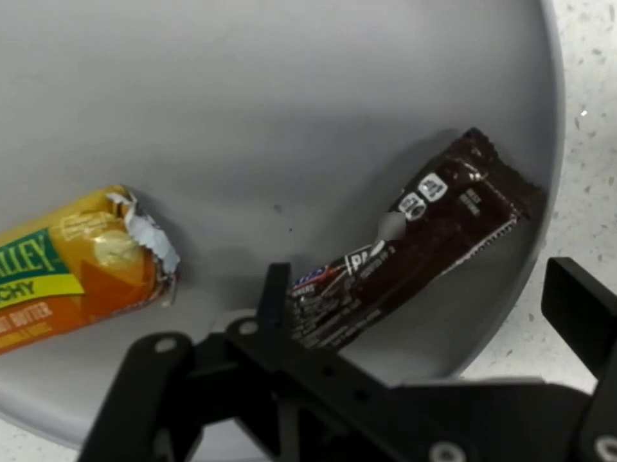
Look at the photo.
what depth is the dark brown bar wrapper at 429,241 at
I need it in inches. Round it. Approximately 6 in.
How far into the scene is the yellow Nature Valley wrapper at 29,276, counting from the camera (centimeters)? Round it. It's about 16 cm away.
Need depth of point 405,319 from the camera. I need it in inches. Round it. About 7 in.
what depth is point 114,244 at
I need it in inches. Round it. I'd estimate 6 in.
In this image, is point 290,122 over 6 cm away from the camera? Yes
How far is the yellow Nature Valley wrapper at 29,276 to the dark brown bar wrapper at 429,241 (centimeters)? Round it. 13 cm or so.
